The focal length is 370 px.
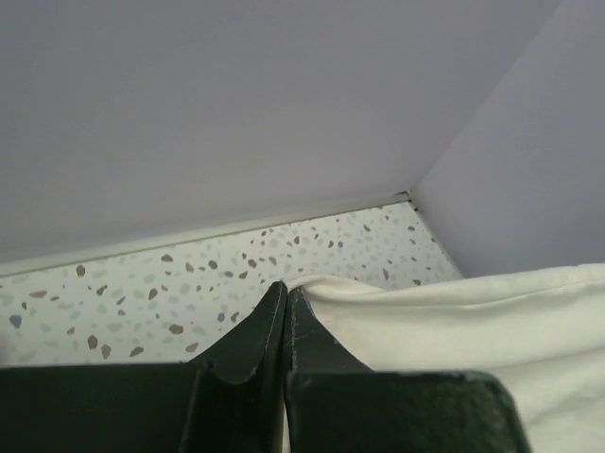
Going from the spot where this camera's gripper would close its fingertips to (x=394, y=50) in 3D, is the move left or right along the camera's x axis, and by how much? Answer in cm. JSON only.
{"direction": "right", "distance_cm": 13.6}

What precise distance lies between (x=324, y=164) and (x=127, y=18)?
415 millimetres

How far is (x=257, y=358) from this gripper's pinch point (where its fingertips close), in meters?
0.073

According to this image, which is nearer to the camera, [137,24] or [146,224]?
[137,24]

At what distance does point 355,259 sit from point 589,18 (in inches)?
22.57

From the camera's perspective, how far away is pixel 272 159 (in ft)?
2.053

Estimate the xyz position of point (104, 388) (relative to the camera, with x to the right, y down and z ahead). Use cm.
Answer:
(-1.8, 1.4, 3.2)

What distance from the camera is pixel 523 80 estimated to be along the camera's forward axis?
27.74 inches

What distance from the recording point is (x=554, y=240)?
0.709 meters

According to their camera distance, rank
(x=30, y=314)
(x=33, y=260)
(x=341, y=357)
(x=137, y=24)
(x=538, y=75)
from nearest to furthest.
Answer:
(x=341, y=357), (x=137, y=24), (x=30, y=314), (x=33, y=260), (x=538, y=75)

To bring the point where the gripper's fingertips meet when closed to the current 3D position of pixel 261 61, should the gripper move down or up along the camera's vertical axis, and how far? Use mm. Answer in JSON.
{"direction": "up", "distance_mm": 236}

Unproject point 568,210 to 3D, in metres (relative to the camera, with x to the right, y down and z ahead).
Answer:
(0.484, -0.035, 0.679)

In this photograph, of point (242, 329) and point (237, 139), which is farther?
point (237, 139)

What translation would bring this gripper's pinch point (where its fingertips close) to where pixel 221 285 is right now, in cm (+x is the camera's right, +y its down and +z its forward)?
(-14.1, 7.2, 48.3)

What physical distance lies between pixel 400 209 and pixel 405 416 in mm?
904

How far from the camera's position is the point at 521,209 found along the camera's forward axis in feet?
2.467

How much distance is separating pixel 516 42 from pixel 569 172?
25.5cm

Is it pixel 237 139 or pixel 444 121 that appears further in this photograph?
pixel 444 121

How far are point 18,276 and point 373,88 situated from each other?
61.1 cm

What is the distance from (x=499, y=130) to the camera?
762 mm

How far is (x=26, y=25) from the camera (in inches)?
12.80

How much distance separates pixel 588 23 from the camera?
0.605m

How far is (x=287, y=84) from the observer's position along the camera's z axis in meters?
0.510

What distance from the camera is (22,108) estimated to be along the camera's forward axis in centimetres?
37.9

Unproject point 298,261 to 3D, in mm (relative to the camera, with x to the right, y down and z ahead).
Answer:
(-20, 62, 714)

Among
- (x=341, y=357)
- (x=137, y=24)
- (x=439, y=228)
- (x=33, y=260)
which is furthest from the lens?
(x=439, y=228)

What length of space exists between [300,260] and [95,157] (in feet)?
1.278
